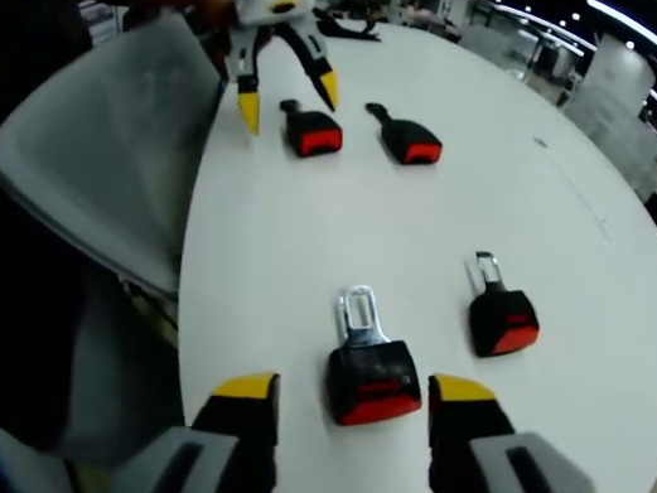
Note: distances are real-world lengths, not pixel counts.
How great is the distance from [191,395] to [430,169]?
30.9 cm

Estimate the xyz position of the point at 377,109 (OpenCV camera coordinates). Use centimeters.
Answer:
(6.9, -20.1, 34.9)

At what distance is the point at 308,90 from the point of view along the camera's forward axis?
39.1cm

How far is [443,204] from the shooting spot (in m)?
0.246

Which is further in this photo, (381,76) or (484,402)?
(381,76)

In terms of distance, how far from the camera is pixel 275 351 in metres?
0.160

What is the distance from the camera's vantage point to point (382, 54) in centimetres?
60.9

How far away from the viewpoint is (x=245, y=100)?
24.2 centimetres

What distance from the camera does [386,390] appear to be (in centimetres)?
12.1

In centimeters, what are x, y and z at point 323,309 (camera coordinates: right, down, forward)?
(-0.4, 4.3, 17.8)

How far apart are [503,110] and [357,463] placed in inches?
27.29

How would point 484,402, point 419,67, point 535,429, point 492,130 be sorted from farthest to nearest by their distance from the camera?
point 419,67 → point 492,130 → point 535,429 → point 484,402

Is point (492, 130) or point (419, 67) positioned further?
point (419, 67)

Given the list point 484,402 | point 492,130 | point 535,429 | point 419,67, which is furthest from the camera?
point 419,67

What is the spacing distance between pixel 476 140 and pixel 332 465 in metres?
0.429

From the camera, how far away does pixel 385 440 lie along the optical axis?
0.128 meters

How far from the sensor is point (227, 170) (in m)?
0.259

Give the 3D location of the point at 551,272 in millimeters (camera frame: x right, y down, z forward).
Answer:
(233, 24, 207)

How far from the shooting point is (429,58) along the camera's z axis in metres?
0.670

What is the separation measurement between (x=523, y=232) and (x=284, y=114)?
335mm

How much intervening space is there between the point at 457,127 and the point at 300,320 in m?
0.371

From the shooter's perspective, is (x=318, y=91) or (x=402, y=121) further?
(x=402, y=121)

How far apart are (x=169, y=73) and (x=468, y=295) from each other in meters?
0.418
